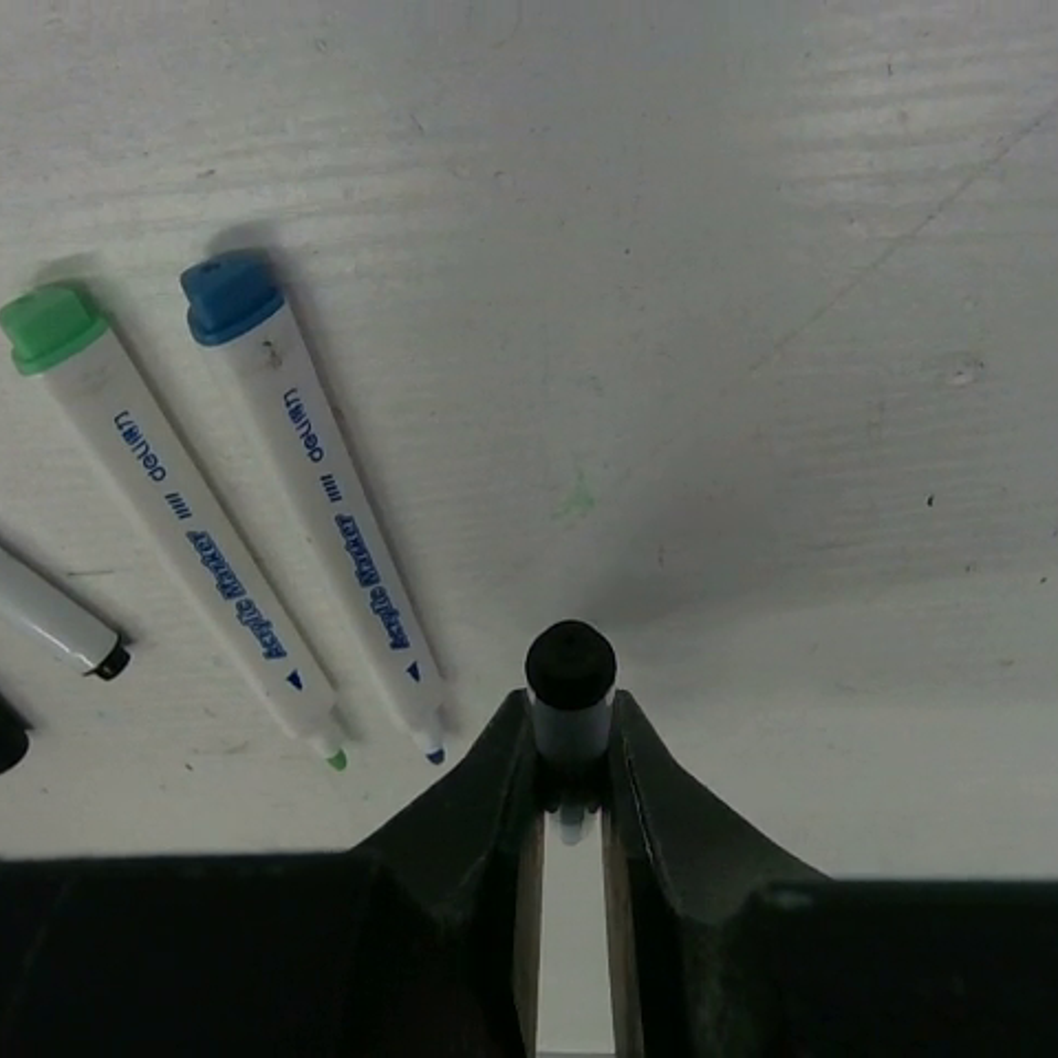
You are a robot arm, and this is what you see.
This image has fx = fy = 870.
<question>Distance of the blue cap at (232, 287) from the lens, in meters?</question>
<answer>0.109 m</answer>
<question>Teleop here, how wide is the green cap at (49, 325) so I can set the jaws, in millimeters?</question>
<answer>11 mm</answer>
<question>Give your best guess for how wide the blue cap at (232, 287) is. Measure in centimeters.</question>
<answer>1.2 cm</answer>
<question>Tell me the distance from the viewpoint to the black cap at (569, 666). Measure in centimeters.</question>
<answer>11.8 cm</answer>
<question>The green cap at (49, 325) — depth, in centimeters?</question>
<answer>11.4 cm</answer>
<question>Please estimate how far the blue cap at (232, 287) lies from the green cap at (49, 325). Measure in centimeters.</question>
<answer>2.7 cm</answer>
